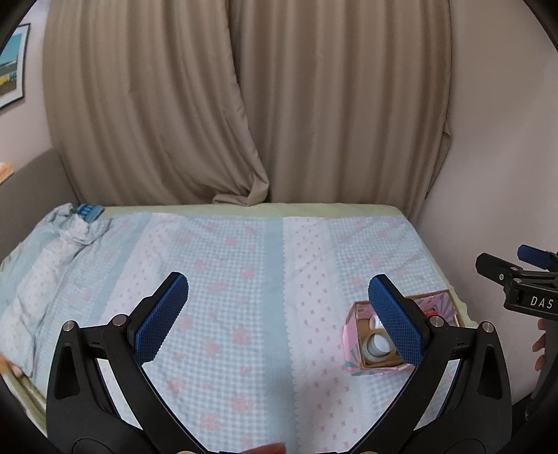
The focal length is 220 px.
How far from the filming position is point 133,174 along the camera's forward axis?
0.828 m

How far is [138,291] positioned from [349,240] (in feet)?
2.531

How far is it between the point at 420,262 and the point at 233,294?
0.669 metres

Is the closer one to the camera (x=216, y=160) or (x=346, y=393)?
(x=346, y=393)

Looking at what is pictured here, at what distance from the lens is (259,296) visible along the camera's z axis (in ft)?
1.932

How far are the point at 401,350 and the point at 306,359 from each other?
462mm

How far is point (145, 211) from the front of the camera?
90.7cm

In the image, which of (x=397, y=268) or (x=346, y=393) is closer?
(x=346, y=393)

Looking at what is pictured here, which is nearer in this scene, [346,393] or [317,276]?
[346,393]

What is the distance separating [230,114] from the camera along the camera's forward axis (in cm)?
68.3

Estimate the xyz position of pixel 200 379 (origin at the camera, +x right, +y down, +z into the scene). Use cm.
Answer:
(-18.2, 37.9, 37.2)

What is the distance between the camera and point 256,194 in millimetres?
883

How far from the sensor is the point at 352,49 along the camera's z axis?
60.6 centimetres

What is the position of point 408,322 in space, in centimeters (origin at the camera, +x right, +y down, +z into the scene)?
(5.3, 4.2, 6.7)

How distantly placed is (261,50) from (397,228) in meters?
0.908

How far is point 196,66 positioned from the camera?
1.918 feet

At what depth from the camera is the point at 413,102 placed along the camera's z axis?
26.71 inches
